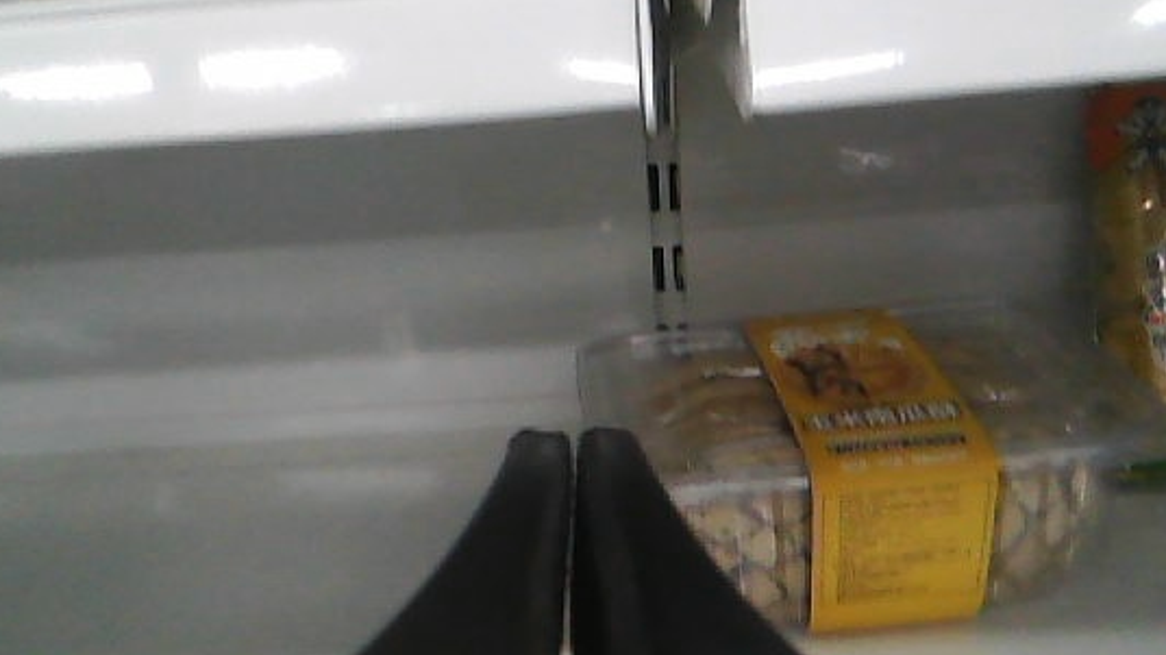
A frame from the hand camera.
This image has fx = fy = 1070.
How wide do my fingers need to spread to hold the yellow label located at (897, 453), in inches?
Roughly 3 inches
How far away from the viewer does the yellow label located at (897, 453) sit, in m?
Roughly 0.42 meters
